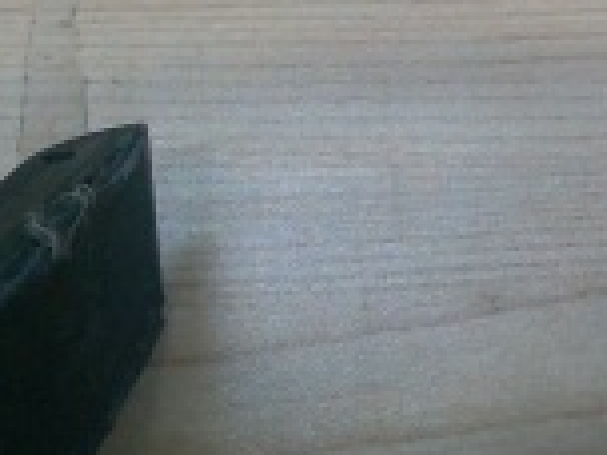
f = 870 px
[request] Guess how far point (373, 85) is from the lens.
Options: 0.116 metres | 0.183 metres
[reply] 0.116 metres
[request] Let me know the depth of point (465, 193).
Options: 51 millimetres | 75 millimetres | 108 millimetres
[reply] 108 millimetres
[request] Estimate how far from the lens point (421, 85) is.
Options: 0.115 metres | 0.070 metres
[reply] 0.115 metres
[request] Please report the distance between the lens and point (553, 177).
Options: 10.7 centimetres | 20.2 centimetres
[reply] 10.7 centimetres
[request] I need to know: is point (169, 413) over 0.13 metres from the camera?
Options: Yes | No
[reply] No
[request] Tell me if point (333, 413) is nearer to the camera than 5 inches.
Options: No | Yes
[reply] Yes
